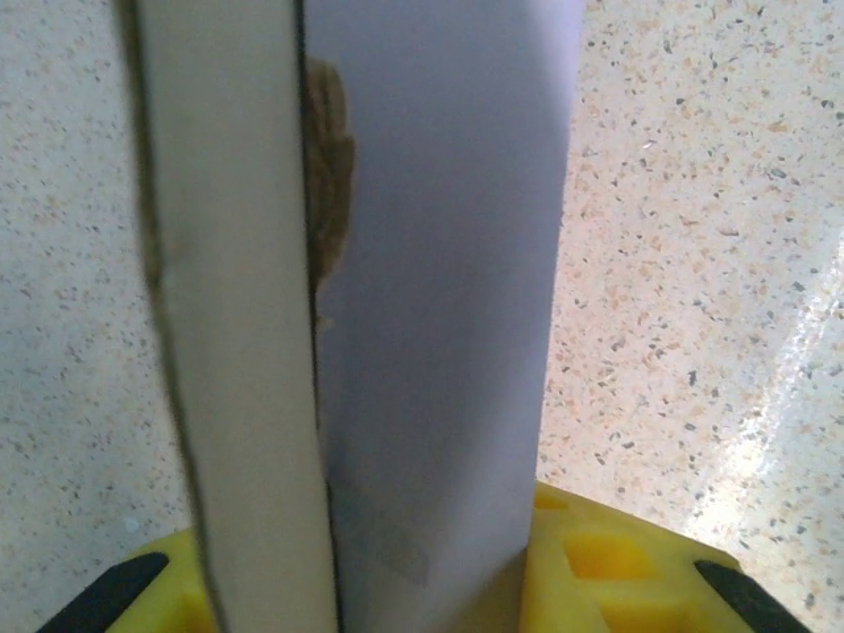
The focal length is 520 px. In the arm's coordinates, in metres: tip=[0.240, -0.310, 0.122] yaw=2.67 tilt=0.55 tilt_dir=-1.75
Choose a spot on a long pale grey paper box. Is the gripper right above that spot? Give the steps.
Long pale grey paper box: pixel (431, 352)
Spot straight below the gripper: (428, 504)
Error right in the picture ~ 0.007 m
Error up in the picture ~ 0.028 m
Picture right, in the arm's axes = (cos(yaw), sin(yaw)) = (cos(2.67), sin(2.67)) = (-0.891, 0.454)
Picture up, in the arm's axes = (-sin(yaw), cos(yaw)) = (-0.454, -0.891)
Move = error right * picture right + error up * picture up = 0.007 * (-0.891, 0.454) + 0.028 * (-0.454, -0.891) = (-0.019, -0.022) m
New position = tip + move = (0.240, -0.310) + (-0.019, -0.022) = (0.221, -0.332) m
Length of the move = sqrt((-0.019)**2 + (-0.022)**2) = 0.029 m
Lined up (within 0.02 m)? 0.029 >= 0.02, so no
